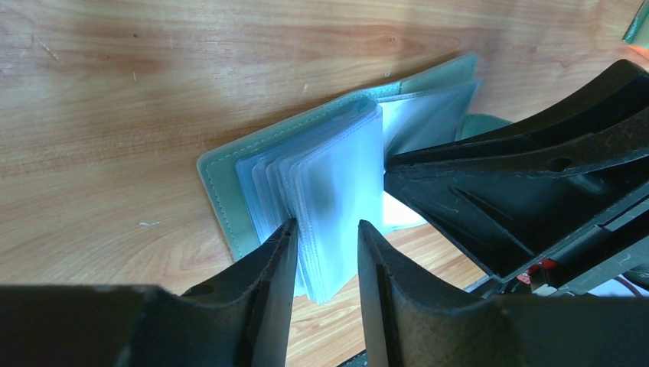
- depth to pixel (424, 209): 17.7 cm.
- pixel (328, 126) z distance from camera: 14.7 cm.
- depth to pixel (208, 92): 12.0 cm.
- Distance (pixel (424, 209), pixel (489, 62)): 10.6 cm.
- viewer distance to pixel (147, 276): 14.2 cm.
- real distance pixel (328, 126) to pixel (147, 276): 10.2 cm.
